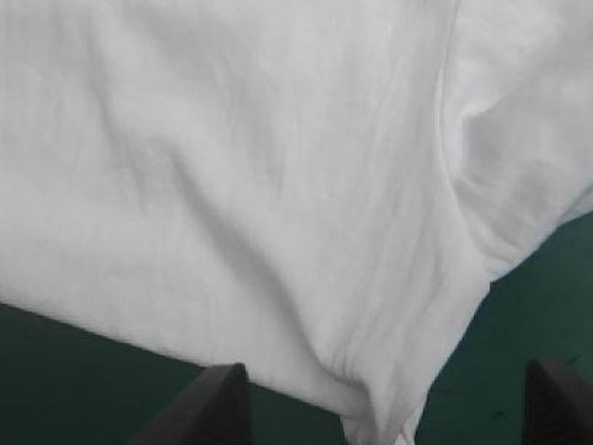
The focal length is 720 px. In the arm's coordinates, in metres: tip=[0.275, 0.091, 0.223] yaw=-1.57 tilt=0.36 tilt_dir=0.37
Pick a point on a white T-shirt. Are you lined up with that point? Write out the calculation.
White T-shirt: at (263, 138)
Spot straight below the gripper: (423, 305)
Error right in the image ≈ -0.060 m
Error up in the image ≈ 0.059 m
Image right, in the arm's axes = (cos(yaw), sin(yaw)) = (cos(-1.57), sin(-1.57)) = (0.001, -1.000)
Image up, in the arm's axes = (-sin(yaw), cos(yaw)) = (1.000, 0.001)
Move = error right · image right + error up · image up = -0.060 · (0.001, -1.000) + 0.059 · (1.000, 0.001) = (0.059, 0.060) m
New position = tip + move = (0.275, 0.091) + (0.059, 0.060) = (0.334, 0.151) m
Length of the move = √(0.059² + 0.060²) = 0.084 m
Lined up (within 0.02 m)? 0.084 ≥ 0.02, so no
